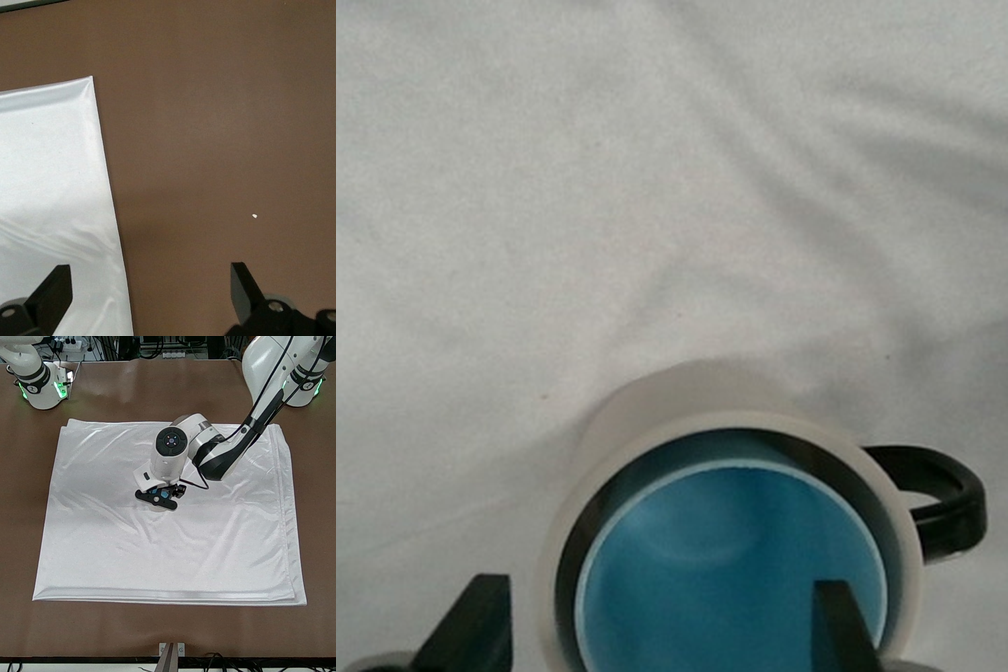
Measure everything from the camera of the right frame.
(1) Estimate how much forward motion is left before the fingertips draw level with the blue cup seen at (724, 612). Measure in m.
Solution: 0.06m ahead.
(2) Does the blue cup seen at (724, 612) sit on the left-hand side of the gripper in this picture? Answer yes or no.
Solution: No
